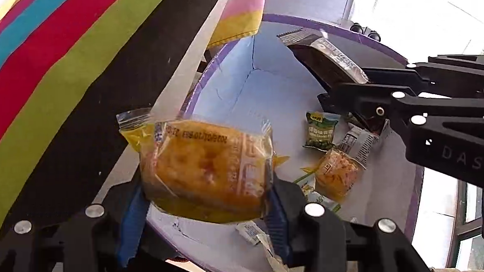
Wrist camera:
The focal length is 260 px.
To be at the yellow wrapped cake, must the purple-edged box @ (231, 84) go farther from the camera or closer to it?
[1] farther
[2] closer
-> 2
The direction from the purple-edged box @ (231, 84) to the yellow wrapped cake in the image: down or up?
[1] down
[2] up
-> 1
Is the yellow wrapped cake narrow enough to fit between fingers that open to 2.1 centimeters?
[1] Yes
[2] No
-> 2
